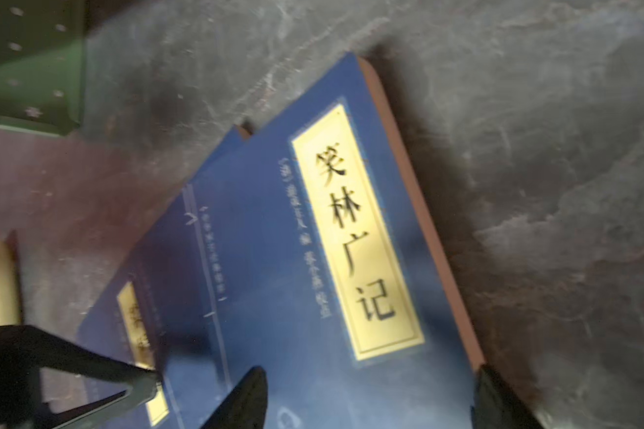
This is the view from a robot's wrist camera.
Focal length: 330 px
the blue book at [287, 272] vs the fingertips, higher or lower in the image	higher
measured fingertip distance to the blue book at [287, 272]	6.7 centimeters
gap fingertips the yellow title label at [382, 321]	3.0 centimeters
